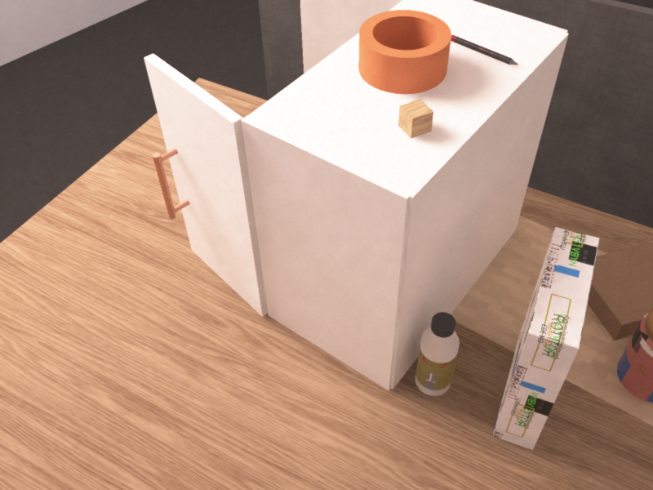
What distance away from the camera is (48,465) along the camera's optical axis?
0.867 m

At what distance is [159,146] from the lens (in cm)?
130.3

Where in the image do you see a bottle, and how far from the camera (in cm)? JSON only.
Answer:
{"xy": [437, 355], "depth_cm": 85.3}

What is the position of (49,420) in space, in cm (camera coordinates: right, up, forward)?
(-37.6, -23.7, 91.1)

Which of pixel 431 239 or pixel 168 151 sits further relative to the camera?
pixel 168 151

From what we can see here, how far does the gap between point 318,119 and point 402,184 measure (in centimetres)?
13.9

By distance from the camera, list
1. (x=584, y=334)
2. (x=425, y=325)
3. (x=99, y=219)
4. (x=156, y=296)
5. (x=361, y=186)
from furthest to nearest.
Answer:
(x=99, y=219) → (x=156, y=296) → (x=584, y=334) → (x=425, y=325) → (x=361, y=186)

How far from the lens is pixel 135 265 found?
3.596ft

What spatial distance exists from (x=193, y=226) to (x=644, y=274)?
0.689m

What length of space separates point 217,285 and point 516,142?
0.500m

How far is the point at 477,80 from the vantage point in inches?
31.39

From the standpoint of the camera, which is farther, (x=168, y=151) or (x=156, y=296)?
(x=156, y=296)

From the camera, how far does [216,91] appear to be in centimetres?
142.5

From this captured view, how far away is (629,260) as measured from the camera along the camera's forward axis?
103.1cm

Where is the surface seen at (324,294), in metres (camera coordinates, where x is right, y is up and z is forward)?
(-0.003, -0.064, 0.877)

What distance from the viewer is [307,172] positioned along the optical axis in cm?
73.7

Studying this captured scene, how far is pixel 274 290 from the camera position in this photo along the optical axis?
0.957 m

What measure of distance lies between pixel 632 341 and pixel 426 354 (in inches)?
10.93
